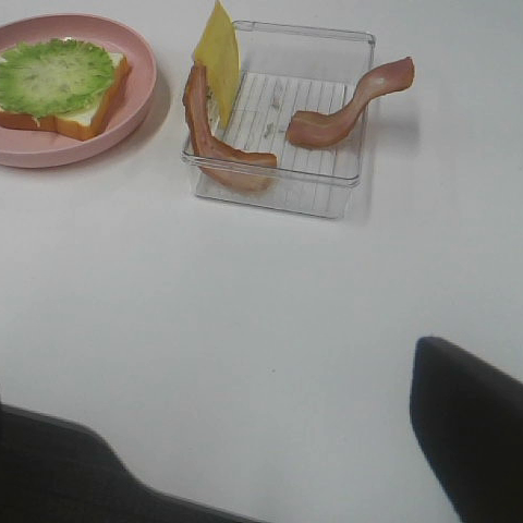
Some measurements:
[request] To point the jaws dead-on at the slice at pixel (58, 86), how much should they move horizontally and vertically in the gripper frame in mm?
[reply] left 113mm, up 28mm
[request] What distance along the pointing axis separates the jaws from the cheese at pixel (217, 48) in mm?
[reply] 377mm
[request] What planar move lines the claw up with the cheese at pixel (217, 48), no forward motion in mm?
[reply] right 25mm, up 60mm
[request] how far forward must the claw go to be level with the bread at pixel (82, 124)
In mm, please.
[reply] 367mm
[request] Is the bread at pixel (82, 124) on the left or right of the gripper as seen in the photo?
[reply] left
